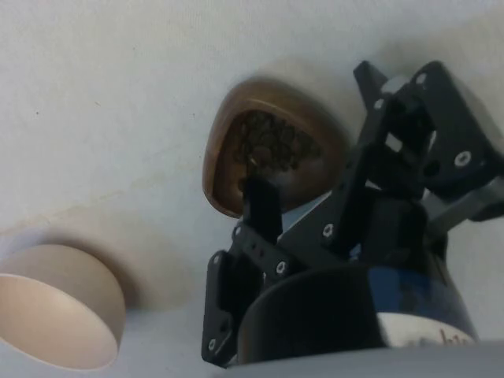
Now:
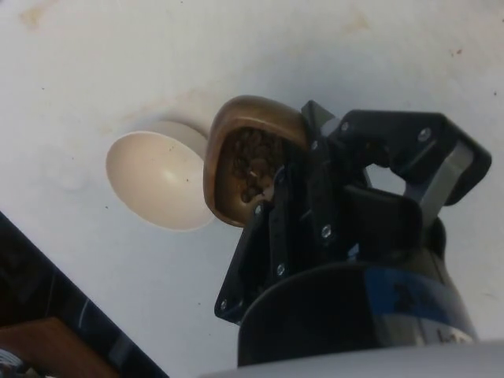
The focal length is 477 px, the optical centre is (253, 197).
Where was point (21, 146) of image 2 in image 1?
out of view
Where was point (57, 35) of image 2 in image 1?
out of view
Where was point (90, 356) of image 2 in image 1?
out of view
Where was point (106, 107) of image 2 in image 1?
out of view
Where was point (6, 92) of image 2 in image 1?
out of view
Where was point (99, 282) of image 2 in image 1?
out of view
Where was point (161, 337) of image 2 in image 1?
out of view
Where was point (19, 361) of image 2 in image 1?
out of view
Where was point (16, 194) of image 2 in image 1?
out of view
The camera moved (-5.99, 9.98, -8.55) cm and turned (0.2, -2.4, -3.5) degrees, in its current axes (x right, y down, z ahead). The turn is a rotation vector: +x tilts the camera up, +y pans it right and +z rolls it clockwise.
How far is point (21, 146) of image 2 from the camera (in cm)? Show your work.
In image 1: out of view, so can't triangulate
Estimated depth ≈ 56.2 cm
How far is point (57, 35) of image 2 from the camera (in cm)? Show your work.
In image 1: out of view, so can't triangulate
Estimated depth ≈ 44.9 cm
